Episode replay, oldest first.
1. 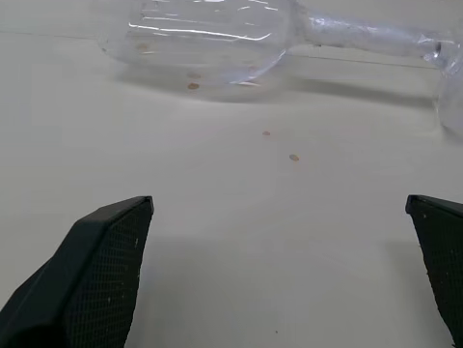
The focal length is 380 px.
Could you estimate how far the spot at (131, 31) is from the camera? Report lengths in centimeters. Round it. 18
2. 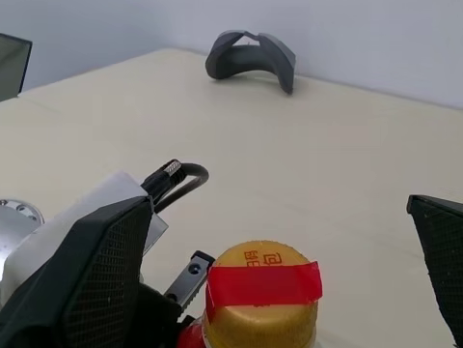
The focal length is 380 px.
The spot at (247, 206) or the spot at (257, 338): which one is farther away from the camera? spot at (247, 206)
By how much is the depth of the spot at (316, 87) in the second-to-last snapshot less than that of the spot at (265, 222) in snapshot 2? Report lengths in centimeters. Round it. 16
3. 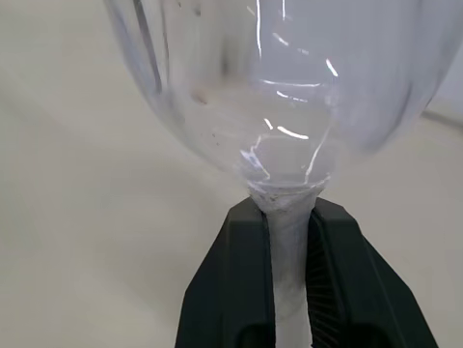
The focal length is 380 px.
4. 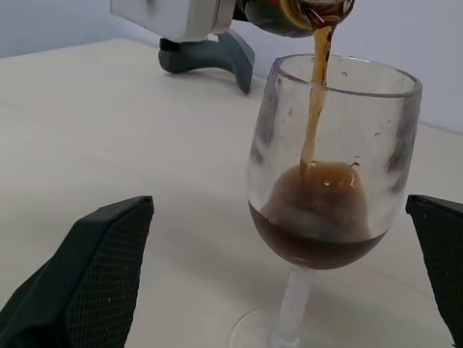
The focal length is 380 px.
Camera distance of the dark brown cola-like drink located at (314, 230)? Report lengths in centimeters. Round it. 17
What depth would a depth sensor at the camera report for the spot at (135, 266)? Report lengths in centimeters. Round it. 9
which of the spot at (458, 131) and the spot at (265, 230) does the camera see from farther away spot at (458, 131)
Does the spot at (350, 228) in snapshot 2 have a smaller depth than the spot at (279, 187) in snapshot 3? no
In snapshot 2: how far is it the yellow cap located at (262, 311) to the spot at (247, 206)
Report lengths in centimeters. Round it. 31
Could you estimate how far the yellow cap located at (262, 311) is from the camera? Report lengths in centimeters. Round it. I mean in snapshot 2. 9
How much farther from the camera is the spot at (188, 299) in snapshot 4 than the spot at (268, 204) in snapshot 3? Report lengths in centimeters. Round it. 19
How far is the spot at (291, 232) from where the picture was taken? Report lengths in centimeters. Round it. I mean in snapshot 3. 8
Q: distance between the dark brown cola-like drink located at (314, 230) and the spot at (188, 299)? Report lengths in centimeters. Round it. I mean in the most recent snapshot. 14
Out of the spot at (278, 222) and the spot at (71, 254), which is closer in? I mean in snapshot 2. spot at (71, 254)
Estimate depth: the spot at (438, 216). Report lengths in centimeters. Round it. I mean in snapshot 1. 9
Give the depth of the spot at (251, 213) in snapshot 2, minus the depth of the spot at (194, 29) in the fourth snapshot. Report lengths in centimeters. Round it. 25
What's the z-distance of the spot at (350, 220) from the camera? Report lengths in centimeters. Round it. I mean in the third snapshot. 8
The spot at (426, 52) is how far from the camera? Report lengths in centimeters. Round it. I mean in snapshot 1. 18
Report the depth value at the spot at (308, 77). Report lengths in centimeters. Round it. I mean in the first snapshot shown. 22
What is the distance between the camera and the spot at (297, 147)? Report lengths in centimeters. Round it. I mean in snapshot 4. 16
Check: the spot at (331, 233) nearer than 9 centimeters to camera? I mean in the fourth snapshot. no
